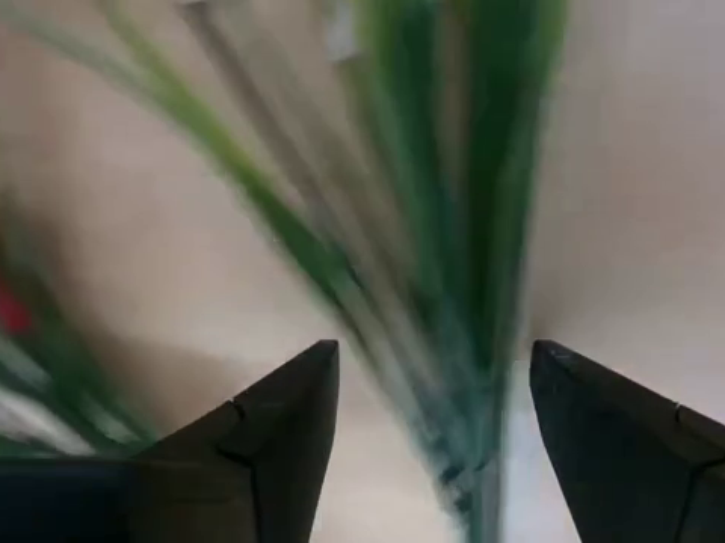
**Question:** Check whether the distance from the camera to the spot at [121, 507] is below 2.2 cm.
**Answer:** No

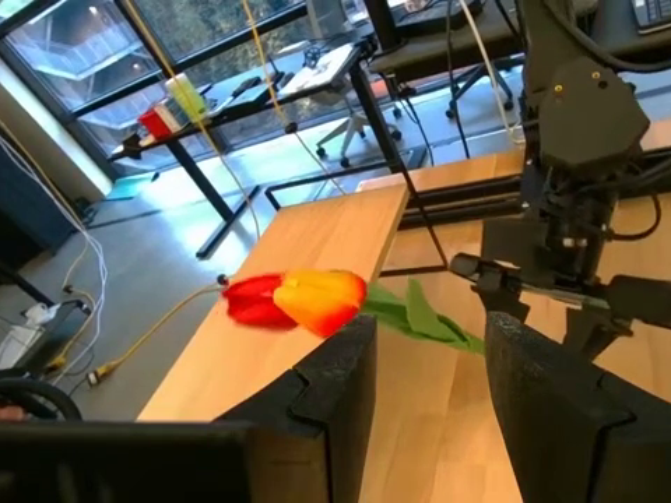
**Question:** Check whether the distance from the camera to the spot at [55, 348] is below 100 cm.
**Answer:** No

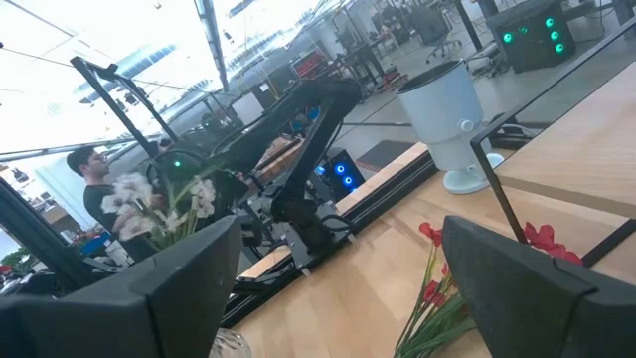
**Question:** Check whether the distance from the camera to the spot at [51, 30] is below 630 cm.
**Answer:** Yes

